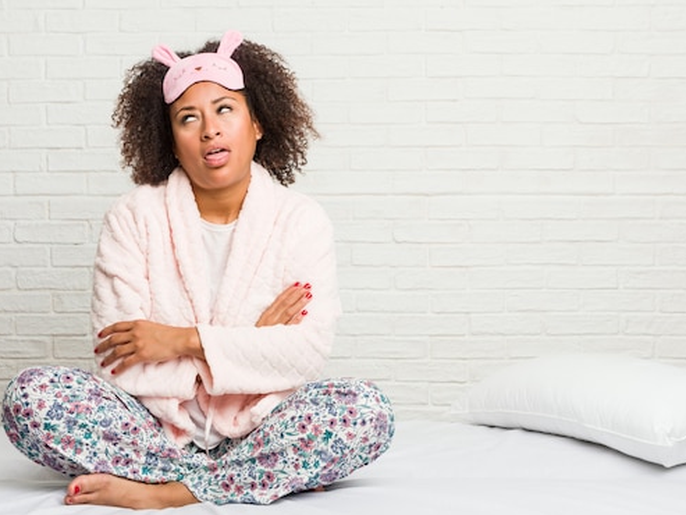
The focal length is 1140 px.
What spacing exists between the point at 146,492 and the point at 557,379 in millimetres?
998

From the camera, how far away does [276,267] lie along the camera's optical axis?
95.9 inches

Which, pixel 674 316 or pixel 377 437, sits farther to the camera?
pixel 674 316

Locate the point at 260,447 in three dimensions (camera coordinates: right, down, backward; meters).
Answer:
(-0.15, 0.36, -2.15)

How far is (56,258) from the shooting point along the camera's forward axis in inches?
137

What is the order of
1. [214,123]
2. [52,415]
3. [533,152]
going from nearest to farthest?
[52,415], [214,123], [533,152]

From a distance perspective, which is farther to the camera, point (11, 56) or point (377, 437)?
point (11, 56)

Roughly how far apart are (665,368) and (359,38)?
4.64 ft

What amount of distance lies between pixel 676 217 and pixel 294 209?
147 cm

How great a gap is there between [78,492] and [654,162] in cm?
211

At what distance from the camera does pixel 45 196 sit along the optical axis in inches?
137

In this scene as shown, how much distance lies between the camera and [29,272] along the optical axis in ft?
11.5

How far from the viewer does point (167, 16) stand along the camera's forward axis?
3431 mm

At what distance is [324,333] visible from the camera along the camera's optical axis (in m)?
2.38

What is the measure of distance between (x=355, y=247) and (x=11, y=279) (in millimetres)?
1058

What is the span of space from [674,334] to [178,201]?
1.72 metres

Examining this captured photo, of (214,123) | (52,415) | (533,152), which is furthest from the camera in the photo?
(533,152)

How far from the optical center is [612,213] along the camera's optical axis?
3445 millimetres

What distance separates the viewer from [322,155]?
344 cm

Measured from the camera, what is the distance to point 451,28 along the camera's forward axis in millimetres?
3420

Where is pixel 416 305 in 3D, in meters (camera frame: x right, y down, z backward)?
(0.22, 0.15, -3.47)

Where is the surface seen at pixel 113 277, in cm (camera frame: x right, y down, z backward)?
(-48, 4, -241)

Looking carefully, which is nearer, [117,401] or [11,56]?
[117,401]
